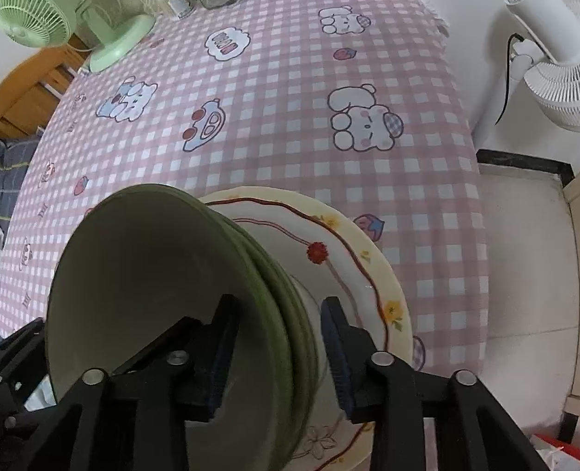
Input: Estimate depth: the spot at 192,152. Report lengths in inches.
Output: 10.3 in
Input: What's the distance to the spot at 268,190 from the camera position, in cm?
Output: 17.4 cm
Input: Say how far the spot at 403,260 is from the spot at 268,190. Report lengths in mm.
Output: 104 mm
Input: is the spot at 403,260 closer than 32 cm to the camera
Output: yes
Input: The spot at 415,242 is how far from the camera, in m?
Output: 0.189 m
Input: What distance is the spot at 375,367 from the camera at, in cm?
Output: 7.3 cm
